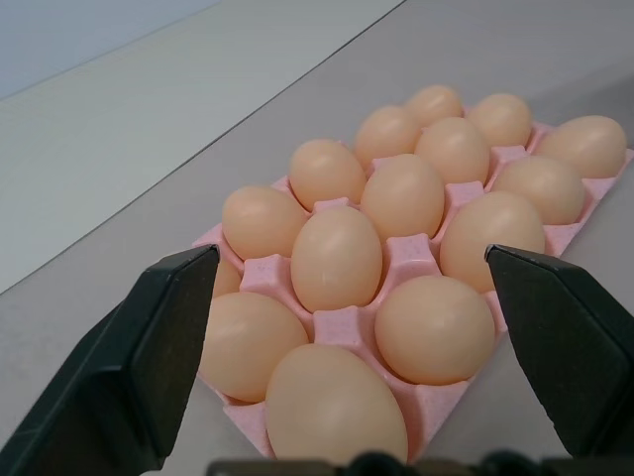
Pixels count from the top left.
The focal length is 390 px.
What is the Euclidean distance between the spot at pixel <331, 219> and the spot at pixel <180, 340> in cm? 9.7 cm
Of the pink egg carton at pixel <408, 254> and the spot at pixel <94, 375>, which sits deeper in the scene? The more distant is the pink egg carton at pixel <408, 254>.
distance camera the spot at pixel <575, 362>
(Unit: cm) That's 6.9 cm.
